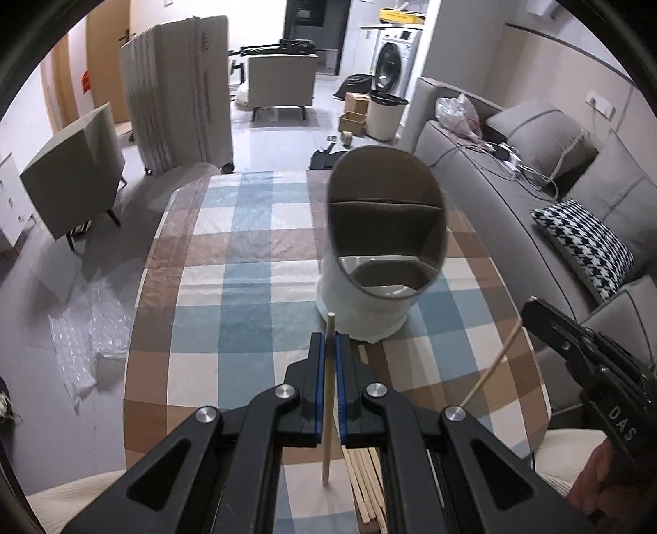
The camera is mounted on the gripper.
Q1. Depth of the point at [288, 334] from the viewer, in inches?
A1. Around 11.2 inches.

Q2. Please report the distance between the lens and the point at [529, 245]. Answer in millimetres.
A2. Around 496 millimetres.

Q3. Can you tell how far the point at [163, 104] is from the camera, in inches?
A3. Around 21.3 inches.

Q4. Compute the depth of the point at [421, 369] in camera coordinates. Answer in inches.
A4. Around 10.9 inches.

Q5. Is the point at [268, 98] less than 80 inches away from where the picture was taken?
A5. Yes.

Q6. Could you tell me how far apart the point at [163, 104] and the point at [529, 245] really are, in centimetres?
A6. Around 116.5 centimetres.

